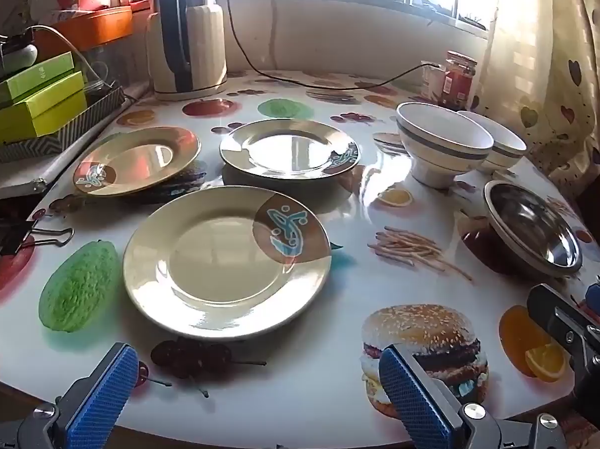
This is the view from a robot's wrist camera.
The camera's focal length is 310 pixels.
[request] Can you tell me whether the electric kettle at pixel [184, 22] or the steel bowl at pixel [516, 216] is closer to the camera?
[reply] The nearer one is the steel bowl.
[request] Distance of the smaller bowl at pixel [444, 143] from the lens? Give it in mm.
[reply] About 221 mm from the camera.
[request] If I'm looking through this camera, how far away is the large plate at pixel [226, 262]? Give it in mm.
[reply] It's about 218 mm away.
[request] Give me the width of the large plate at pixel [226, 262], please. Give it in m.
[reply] 0.14 m, roughly.
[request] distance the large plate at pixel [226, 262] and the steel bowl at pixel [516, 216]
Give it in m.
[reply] Straight line: 0.30 m.
